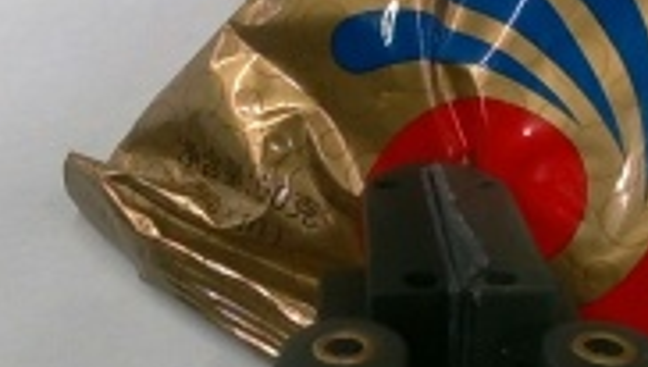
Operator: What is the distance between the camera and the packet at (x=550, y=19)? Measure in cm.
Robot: 10.0 cm
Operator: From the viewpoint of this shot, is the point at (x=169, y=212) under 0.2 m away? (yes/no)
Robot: Yes
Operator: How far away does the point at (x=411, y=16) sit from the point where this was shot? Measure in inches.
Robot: 4.0 in
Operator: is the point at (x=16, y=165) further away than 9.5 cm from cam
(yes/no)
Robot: Yes
